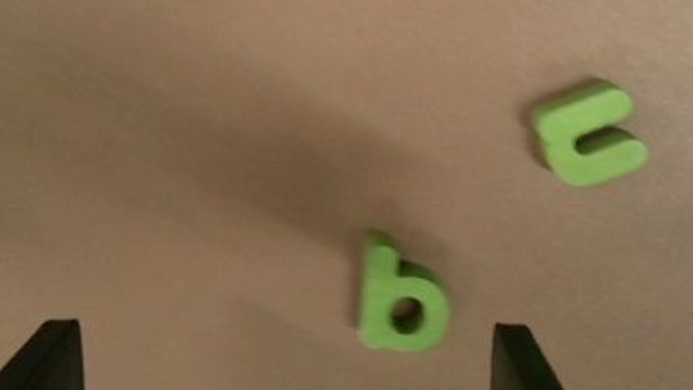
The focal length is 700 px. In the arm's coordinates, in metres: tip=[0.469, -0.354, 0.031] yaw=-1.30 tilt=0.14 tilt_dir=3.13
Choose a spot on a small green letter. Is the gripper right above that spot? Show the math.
Small green letter: at (394, 281)
Going straight down, the gripper lands at: (299, 286)
Gap right in the picture ≈ 0.027 m
Gap up in the picture ≈ 0.006 m
Picture right, in the arm's axes = (cos(yaw), sin(yaw)) = (cos(-1.30), sin(-1.30)) = (0.267, -0.964)
Picture up, in the arm's axes = (-sin(yaw), cos(yaw)) = (0.964, 0.267)
Move = gap right · picture right + gap up · picture up = 0.027 · (0.267, -0.964) + 0.006 · (0.964, 0.267) = (0.013, -0.024) m
Target = tip + move = (0.469, -0.354) + (0.013, -0.024) = (0.482, -0.378) m
Distance to move = √(0.013² + (-0.024)²) = 0.027 m
Lined up (within 0.02 m)? 0.027 ≥ 0.02, so no
